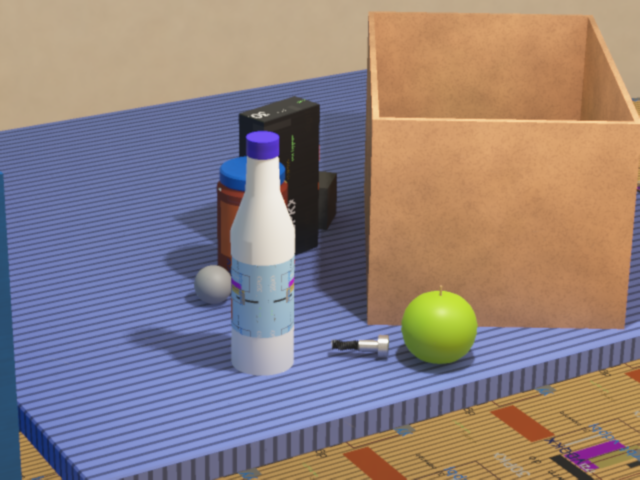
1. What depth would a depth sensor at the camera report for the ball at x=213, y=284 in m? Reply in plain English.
The depth of the ball at x=213, y=284 is 1.83 m.
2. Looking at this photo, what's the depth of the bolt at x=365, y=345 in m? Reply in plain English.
Seen from the camera, the bolt at x=365, y=345 lies at a depth of 1.74 m.
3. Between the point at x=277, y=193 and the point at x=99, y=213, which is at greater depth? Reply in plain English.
Measured from the camera, the farther of the point at x=277, y=193 and the point at x=99, y=213 is the point at x=99, y=213.
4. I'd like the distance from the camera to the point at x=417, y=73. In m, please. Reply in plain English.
The distance from the camera to the point at x=417, y=73 is 2.10 m.
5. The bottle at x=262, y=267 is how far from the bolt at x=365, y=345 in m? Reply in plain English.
Between the bolt at x=365, y=345 and the bottle at x=262, y=267, the distance is 0.14 m.
